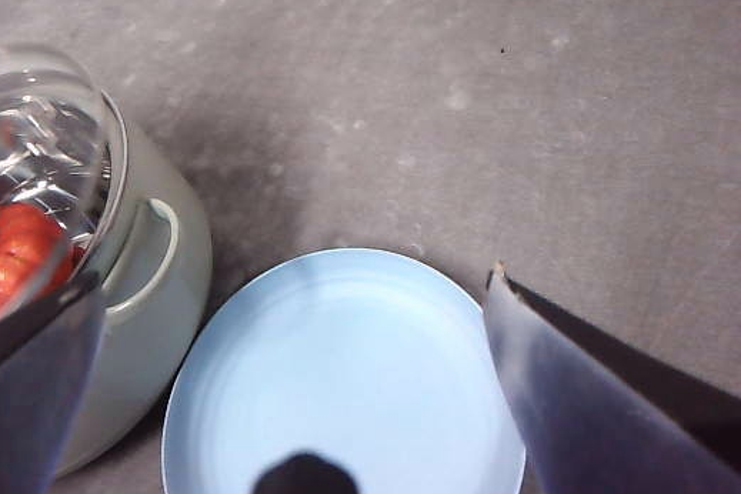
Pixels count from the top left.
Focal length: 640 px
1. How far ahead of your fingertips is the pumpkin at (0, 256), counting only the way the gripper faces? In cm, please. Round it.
roughly 22 cm
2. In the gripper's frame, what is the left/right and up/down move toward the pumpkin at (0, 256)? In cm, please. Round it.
left: 17 cm; down: 12 cm
